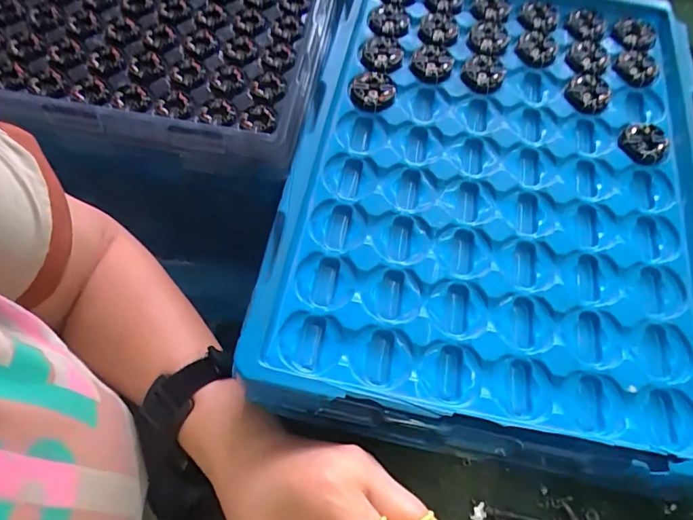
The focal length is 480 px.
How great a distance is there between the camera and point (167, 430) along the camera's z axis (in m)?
0.29

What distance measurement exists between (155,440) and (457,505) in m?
0.18

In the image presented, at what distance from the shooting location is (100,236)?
362 mm

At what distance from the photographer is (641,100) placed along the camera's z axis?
376mm

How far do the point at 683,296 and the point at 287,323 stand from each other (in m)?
0.24

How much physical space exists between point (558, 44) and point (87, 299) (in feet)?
1.36

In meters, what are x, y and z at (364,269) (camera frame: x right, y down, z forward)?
(0.011, 0.006, 0.291)

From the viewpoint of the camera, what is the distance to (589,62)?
38.7 centimetres

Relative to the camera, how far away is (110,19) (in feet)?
1.58

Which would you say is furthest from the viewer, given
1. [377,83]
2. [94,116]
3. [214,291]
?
[214,291]

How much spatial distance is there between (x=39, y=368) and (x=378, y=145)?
0.801 ft

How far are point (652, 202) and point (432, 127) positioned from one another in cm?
16.1

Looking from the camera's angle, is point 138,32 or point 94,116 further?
point 138,32

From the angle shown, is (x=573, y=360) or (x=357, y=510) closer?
(x=357, y=510)

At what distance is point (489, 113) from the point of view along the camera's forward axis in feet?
1.18

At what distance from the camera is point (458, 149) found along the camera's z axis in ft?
1.14

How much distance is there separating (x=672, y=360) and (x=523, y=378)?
3.68 inches

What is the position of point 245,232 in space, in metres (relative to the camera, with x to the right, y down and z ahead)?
(-0.116, -0.031, 0.545)

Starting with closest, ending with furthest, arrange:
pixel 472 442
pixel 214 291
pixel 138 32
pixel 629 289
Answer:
pixel 472 442 → pixel 629 289 → pixel 138 32 → pixel 214 291

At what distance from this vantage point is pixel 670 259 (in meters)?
0.31

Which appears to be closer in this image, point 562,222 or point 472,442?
point 472,442

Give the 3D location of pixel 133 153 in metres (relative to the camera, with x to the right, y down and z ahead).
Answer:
(-0.198, -0.099, 0.442)

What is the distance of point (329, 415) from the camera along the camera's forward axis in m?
0.27
